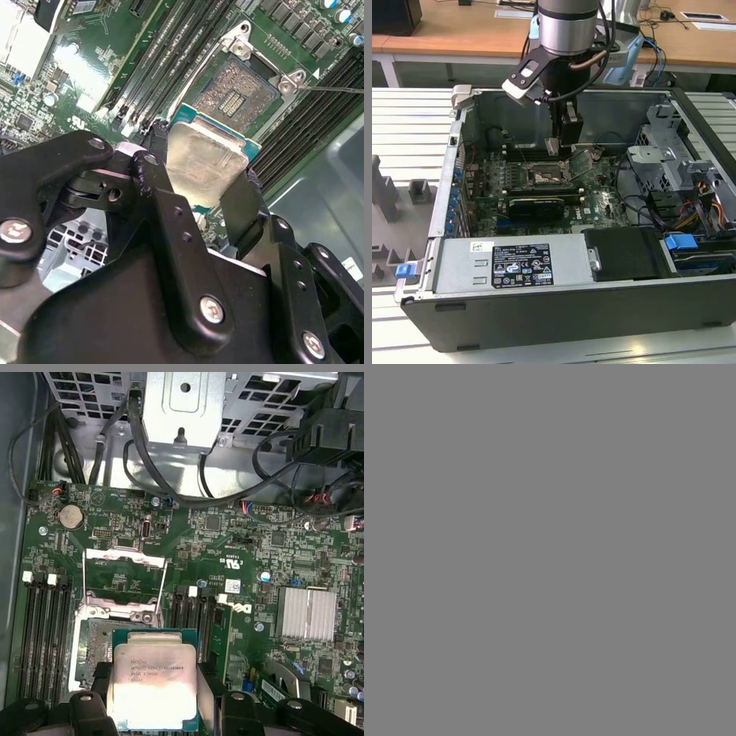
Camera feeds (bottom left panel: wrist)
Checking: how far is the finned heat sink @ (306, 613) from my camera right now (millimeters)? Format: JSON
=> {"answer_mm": 249}
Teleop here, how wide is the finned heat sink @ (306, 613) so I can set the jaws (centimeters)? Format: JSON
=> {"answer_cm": 5}
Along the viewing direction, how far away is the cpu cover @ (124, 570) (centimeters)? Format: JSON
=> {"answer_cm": 26}
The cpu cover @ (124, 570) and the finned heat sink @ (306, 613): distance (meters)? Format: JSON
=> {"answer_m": 0.16}
